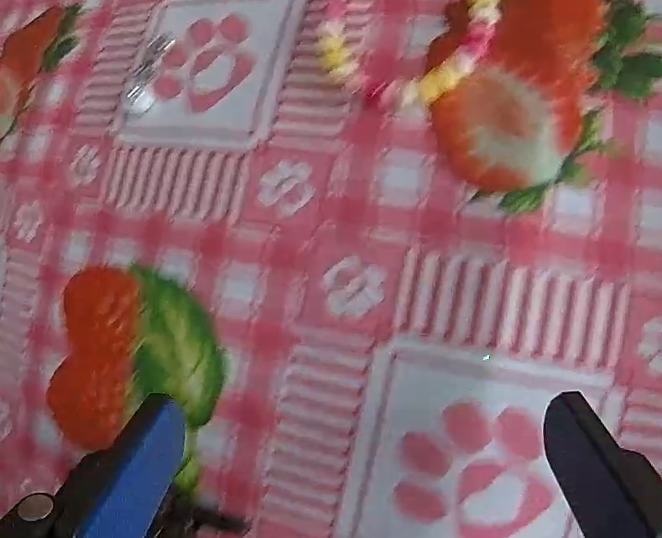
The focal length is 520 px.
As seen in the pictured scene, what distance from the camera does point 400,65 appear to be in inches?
6.42

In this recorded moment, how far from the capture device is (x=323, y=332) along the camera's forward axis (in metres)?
0.16

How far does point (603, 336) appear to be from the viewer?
13.2 centimetres

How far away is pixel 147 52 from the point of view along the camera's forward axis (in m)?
0.20

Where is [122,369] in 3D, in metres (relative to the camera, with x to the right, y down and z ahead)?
(-0.079, 0.038, 0.182)

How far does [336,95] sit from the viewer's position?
0.17 meters

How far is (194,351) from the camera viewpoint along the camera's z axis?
0.567 feet

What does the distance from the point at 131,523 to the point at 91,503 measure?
13 millimetres

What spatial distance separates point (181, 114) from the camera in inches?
7.42

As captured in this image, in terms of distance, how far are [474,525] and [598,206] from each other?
4.00 inches

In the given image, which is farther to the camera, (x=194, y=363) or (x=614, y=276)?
(x=194, y=363)

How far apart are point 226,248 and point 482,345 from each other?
0.09 metres

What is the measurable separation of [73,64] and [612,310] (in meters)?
0.25

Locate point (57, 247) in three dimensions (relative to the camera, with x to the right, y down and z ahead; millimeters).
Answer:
(-119, -9, 202)

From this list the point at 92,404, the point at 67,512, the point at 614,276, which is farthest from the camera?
the point at 92,404

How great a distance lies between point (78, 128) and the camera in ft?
0.68

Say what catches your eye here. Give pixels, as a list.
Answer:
- pink-and-yellow bead bracelet (409, 25)
